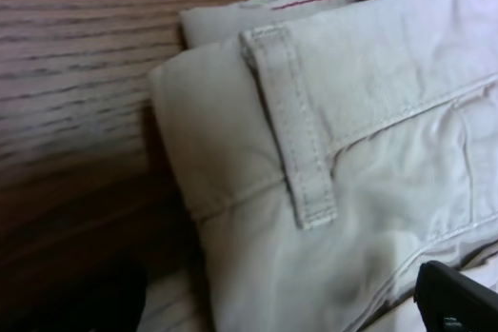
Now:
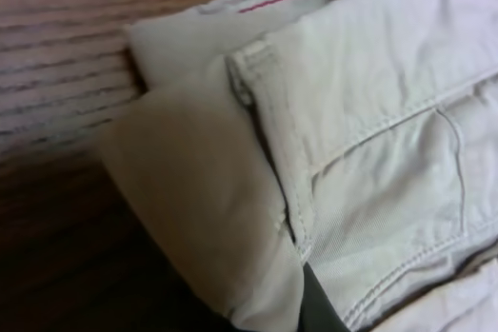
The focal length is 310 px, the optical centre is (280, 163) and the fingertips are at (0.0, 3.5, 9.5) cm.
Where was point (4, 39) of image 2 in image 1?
[85, 28]
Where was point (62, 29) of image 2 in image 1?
[129, 20]
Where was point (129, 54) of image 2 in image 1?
[182, 34]
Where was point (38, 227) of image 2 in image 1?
[98, 181]
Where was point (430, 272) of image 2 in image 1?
[440, 257]
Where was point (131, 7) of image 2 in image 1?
[181, 4]
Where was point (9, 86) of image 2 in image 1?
[85, 65]
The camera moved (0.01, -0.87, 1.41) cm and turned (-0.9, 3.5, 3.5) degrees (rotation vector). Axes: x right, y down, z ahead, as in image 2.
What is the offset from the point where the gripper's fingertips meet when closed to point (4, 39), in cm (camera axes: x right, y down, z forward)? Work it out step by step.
Same point in image 1: (85, 28)
Lens distortion: small
With the camera's turn undone = (85, 28) rotated by (0.9, -3.5, -3.5) degrees = (47, 30)
Parallax in x = 47 - 4 = 43 px
Pixels from centre = 47 - 280 = -233 px
Depth = (focal length × move right - pixels from centre × move ahead) / parallax = (310 × 0.01 - (-233) × 1.41) / 43 = (3.1 - (-328.53)) / 43 = 331.63 / 43 = 7.7 cm
Right of the camera = (x - centre x) × depth / focal length = (4 - 280) × 7.7 / 310 = -6.9 cm
Down from the camera = (y - centre y) × depth / focal length = (39 - 163) × 7.7 / 310 = -3.1 cm
From the fingertips = (right, down, depth) - fingertips = (-6.9, -3.1, 7.7) - (0.0, 3.5, 9.5) = (-6.9, -6.6, -1.8) cm
Between the fingers? no
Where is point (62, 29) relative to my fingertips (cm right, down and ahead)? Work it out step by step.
Same point in image 1: (129, 20)
Lens distortion: small
With the camera's turn undone = (129, 20) rotated by (0.9, -3.5, -3.5) degrees = (95, 20)
Parallax in x = 95 - 62 = 33 px
Pixels from centre = 95 - 280 = -185 px
Depth = (focal length × move right - pixels from centre × move ahead) / parallax = (310 × 0.01 - (-185) × 1.41) / 33 = (3.1 - (-260.85)) / 33 = 263.95 / 33 = 8.0 cm
Right of the camera = (x - centre x) × depth / focal length = (62 - 280) × 8.0 / 310 = -5.6 cm
Down from the camera = (y - centre y) × depth / focal length = (29 - 163) × 8.0 / 310 = -3.5 cm
From the fingertips = (right, down, depth) - fingertips = (-5.6, -3.5, 8.0) - (0.0, 3.5, 9.5) = (-5.6, -7.0, -1.5) cm
Between the fingers? no
